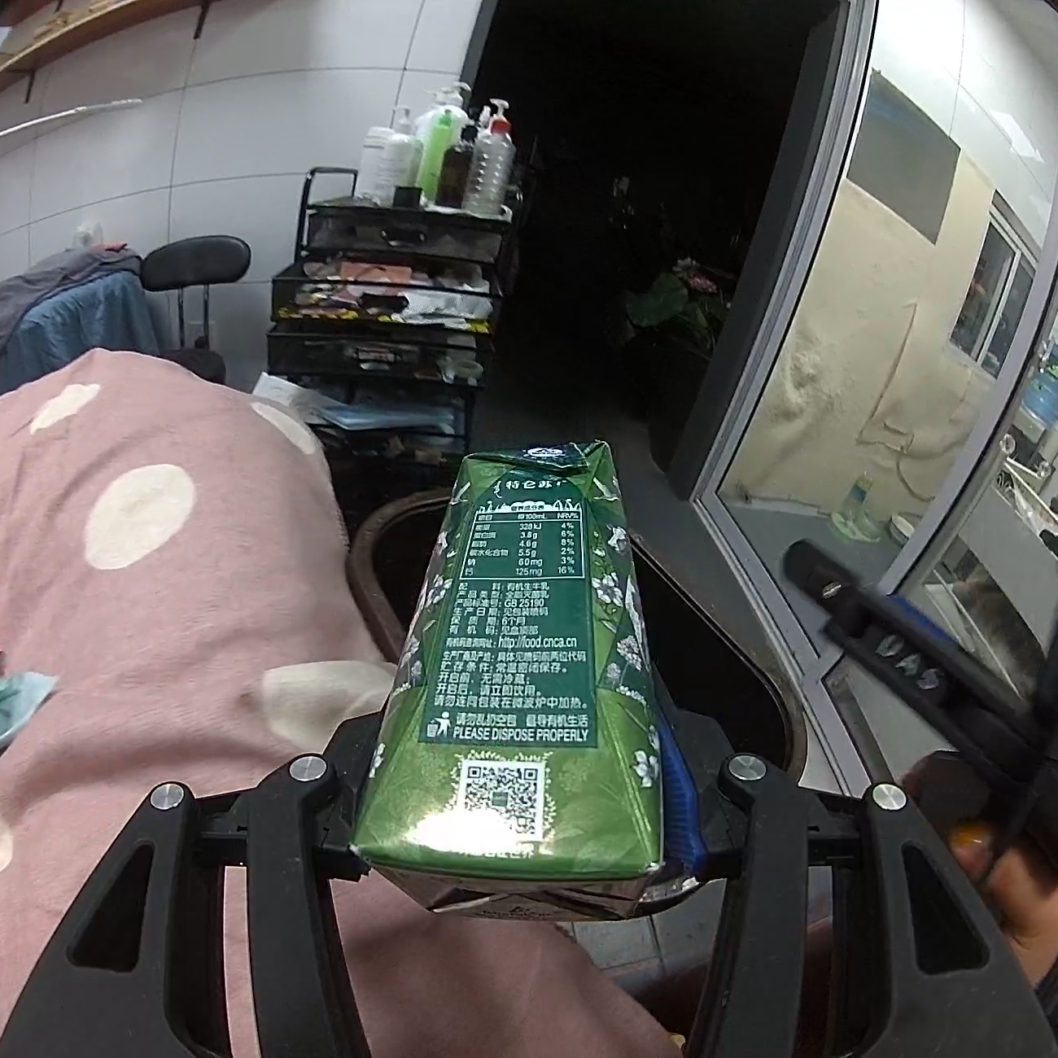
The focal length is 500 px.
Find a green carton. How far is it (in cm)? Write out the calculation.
Location: (525, 668)
Edges: (395, 682), (649, 668)
Apparent span = √((649 − 395)² + (682 − 668)²) = 254 px
Actual span ≈ 4.6 cm
Distance = focal length × actual span / apparent span = 500 × 4.6 / 254 = 9.1 cm
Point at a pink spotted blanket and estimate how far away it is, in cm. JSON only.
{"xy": [146, 587], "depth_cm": 16.8}
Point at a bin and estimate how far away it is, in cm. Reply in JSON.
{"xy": [724, 652], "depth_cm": 31.9}
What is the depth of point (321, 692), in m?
0.148
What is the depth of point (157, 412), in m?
0.251
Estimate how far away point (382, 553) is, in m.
0.320
